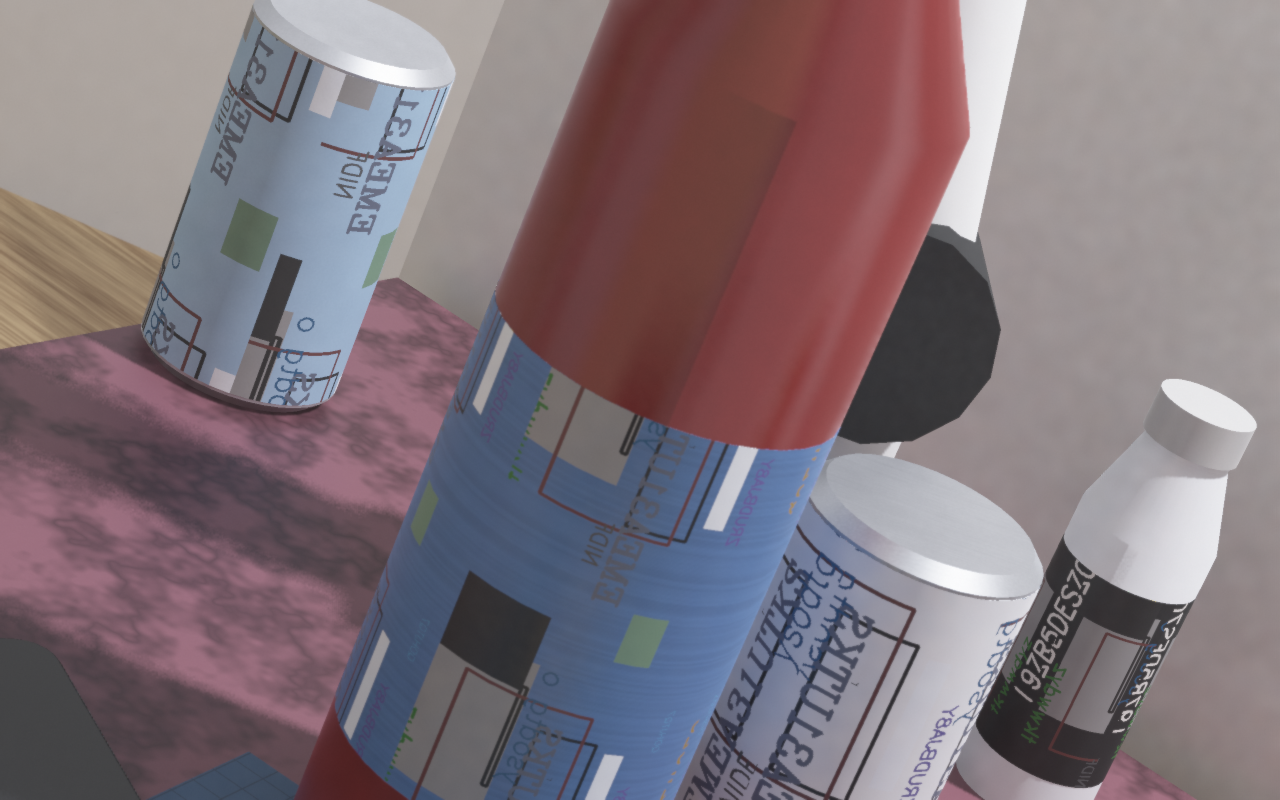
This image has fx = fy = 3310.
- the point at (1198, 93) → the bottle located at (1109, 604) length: 18 cm
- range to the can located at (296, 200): 101 cm
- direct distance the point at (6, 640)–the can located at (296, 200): 21 cm
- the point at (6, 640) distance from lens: 85 cm
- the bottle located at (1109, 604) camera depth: 96 cm
